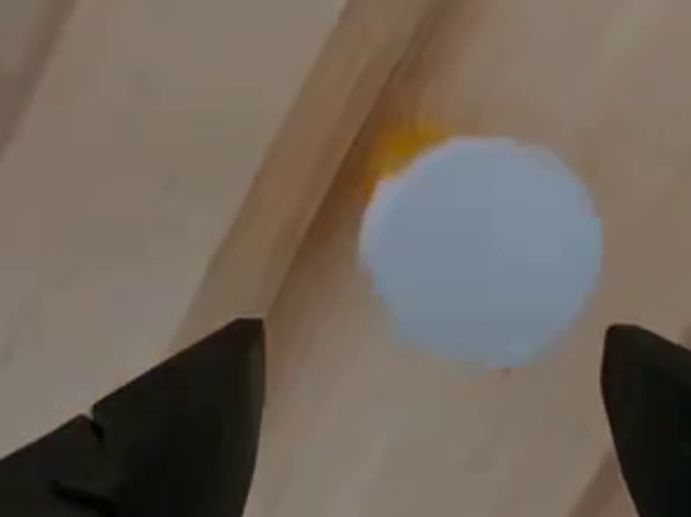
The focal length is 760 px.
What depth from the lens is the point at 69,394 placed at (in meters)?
0.159

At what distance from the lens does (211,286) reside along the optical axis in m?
0.155

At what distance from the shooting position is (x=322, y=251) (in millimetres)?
154

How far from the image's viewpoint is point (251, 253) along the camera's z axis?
15.4 cm

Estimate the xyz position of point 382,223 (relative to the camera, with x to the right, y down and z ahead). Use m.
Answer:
(0.004, -0.004, 0.085)

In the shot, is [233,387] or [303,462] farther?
[303,462]

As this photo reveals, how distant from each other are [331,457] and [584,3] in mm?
107

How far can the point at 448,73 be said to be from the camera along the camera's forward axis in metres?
0.147

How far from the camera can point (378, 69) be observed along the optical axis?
0.146 m

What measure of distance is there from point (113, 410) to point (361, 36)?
92mm

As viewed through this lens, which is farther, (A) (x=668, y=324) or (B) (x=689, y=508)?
(A) (x=668, y=324)

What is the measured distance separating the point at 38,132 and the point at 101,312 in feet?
0.123

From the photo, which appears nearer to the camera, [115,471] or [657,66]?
[115,471]

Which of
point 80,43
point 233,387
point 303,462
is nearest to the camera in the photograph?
point 233,387

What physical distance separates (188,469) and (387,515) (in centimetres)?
10.4

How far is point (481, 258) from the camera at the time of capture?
8.5 centimetres

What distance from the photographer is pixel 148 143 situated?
148mm

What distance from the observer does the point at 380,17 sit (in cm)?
14.4

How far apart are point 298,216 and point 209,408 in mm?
75

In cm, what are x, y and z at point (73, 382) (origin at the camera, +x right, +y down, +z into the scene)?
(-5.6, 2.5, 15.9)

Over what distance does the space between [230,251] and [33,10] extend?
5.8cm

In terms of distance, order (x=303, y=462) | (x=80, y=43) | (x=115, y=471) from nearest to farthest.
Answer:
(x=115, y=471)
(x=80, y=43)
(x=303, y=462)

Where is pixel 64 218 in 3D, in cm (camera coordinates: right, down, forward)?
(-5.5, -0.8, 15.1)
